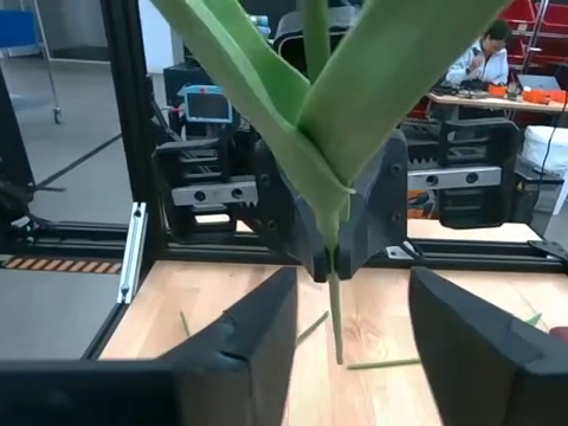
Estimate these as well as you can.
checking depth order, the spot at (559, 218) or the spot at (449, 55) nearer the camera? The spot at (449, 55).
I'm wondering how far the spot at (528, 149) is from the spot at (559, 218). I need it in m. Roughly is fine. 0.6 metres.
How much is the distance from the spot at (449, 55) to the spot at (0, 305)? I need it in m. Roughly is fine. 2.2 metres.
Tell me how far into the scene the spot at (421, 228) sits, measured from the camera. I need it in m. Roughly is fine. 0.7 metres.
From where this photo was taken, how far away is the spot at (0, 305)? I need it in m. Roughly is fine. 1.8 metres.
